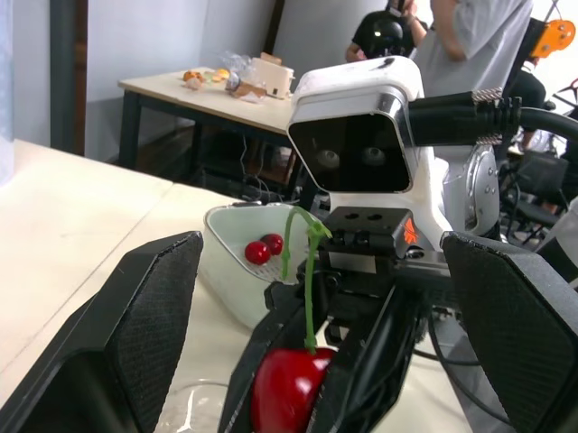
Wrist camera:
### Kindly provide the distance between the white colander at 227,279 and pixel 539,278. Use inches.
It comes to 12.0 in.

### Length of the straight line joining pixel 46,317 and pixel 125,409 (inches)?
The distance is about 12.4 in.

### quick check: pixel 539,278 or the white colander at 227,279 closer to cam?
Pixel 539,278, I think.

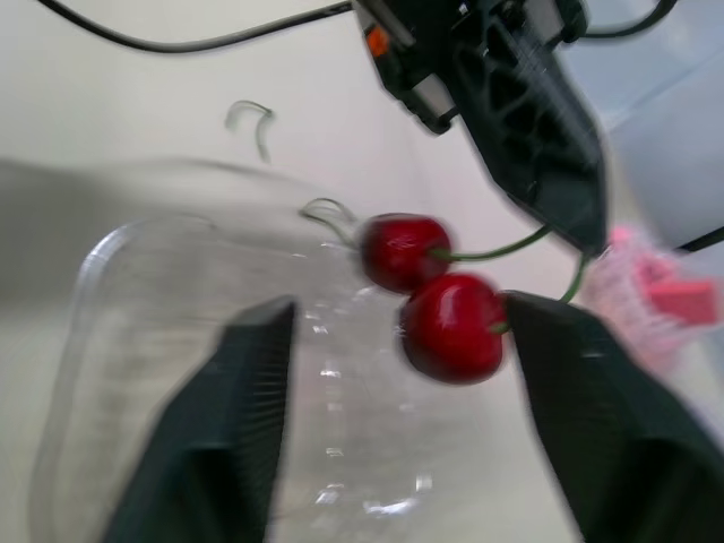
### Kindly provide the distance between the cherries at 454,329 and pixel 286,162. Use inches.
It comes to 11.0 in.

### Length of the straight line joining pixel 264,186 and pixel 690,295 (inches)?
The distance is about 14.2 in.

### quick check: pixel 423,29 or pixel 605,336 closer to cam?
Pixel 605,336, I think.

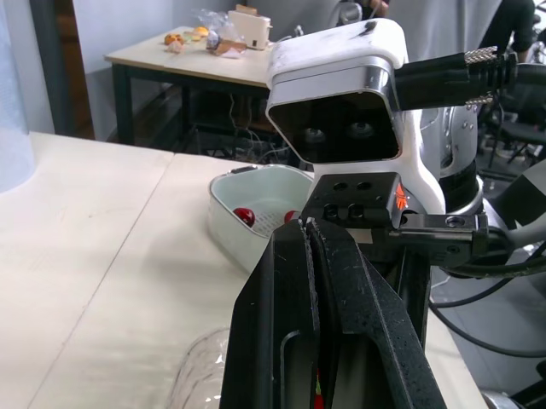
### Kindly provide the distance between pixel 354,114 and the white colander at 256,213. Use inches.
It comes to 15.0 in.

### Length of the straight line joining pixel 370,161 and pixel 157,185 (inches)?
The distance is about 18.4 in.

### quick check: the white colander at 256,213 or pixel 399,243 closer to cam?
Pixel 399,243, I think.

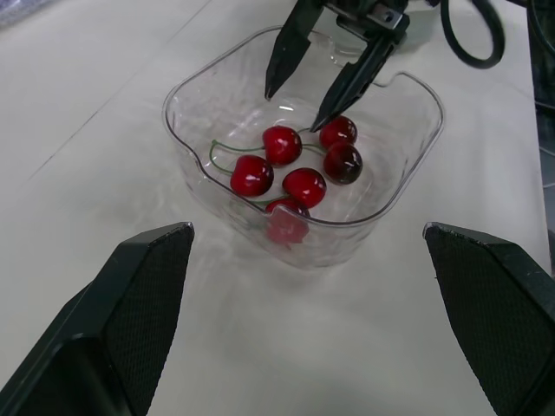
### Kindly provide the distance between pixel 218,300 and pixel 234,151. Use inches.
It comes to 5.0 in.

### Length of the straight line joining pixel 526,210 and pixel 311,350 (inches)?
The distance is about 8.6 in.

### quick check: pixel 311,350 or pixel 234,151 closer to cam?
Pixel 311,350, I think.

